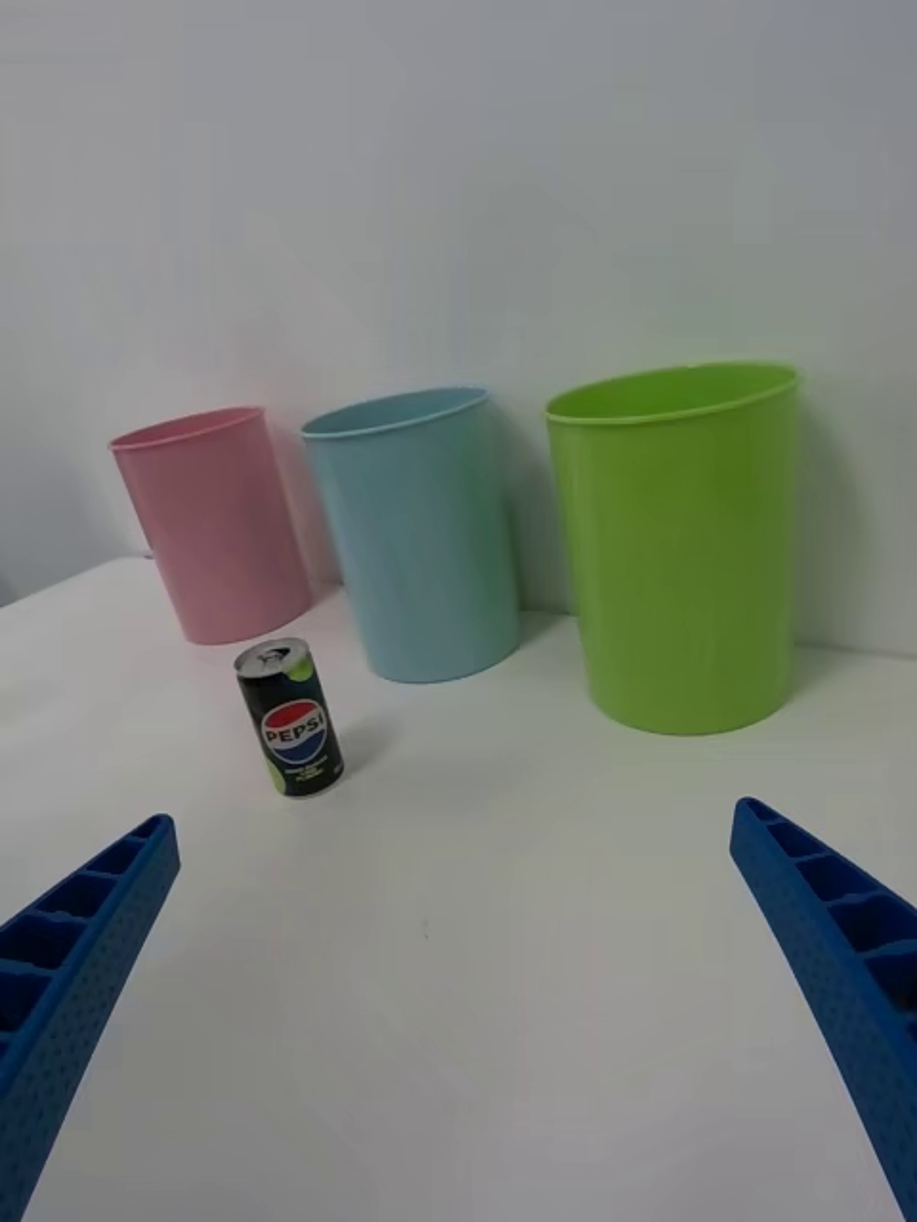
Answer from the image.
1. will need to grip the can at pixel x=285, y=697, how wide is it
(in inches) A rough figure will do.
2 in
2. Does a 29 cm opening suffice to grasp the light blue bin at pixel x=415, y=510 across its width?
Yes
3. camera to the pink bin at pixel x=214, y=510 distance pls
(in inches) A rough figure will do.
29 in
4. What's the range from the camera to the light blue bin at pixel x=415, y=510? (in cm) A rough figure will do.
58 cm
